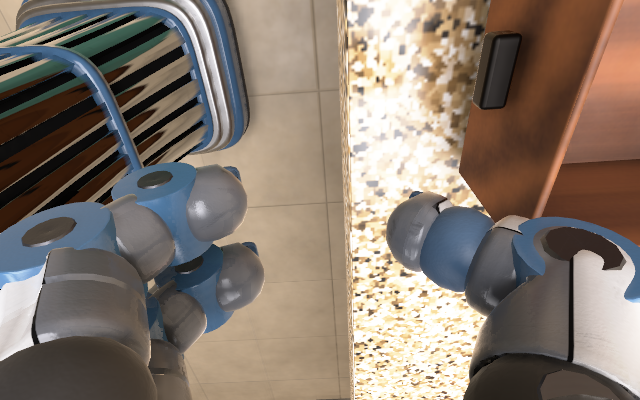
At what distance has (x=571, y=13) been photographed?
0.093 m

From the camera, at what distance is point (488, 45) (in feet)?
0.377

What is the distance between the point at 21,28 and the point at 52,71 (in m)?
0.390

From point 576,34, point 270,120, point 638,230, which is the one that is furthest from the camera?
point 270,120

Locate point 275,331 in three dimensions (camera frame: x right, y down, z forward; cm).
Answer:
(-24.5, 72.4, 182.2)

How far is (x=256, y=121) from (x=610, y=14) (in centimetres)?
112.7

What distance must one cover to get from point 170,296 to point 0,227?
1.433 ft

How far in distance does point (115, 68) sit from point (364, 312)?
603mm

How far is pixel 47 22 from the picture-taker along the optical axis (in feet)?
2.347

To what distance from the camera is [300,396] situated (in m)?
2.230

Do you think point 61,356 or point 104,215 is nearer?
point 61,356

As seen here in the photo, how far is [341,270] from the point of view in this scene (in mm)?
1558

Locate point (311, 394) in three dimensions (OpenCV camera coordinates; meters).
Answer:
(-0.057, 1.302, 2.216)

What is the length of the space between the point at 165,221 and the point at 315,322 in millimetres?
1818

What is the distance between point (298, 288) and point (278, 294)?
0.110 m

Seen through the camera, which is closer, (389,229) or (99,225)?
(99,225)

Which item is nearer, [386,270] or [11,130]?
[386,270]

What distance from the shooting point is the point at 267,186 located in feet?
4.248

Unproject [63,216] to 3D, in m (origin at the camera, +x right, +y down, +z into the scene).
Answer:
(-0.057, 0.004, 0.074)

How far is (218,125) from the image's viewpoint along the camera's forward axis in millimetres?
925

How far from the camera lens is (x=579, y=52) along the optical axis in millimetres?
91

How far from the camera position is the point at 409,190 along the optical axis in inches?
8.05

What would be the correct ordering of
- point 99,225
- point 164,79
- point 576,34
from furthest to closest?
point 164,79, point 576,34, point 99,225
